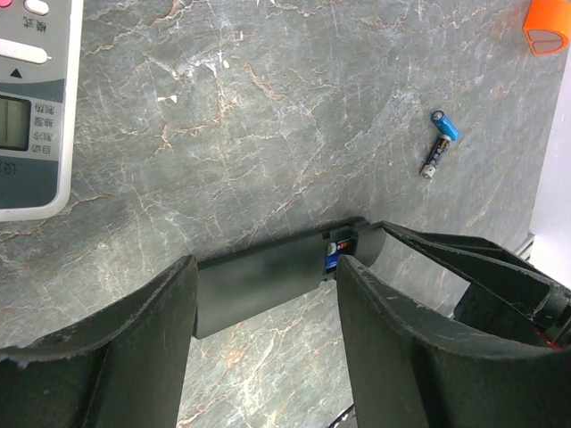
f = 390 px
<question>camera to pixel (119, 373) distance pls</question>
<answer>Approximately 7.0 centimetres</answer>
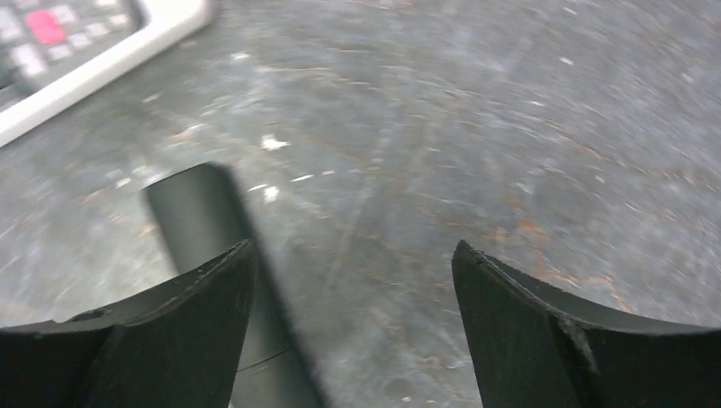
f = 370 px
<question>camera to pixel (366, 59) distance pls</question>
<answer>Approximately 18.3 centimetres</answer>
